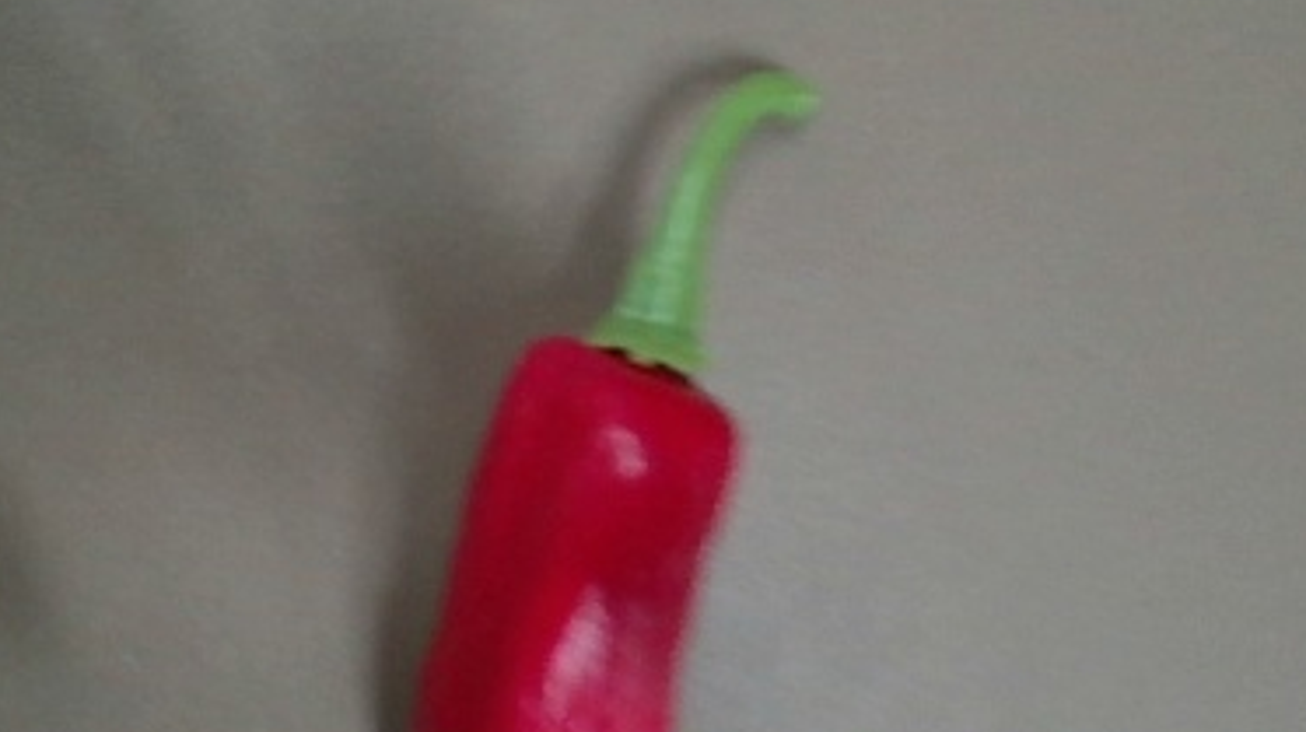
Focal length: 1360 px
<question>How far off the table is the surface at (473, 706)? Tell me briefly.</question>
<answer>Its height is 1.2 inches.</answer>
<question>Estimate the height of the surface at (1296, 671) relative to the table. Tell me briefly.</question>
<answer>Its height is 0.0 inches.</answer>
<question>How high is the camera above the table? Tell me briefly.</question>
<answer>It's 8.0 inches up.</answer>
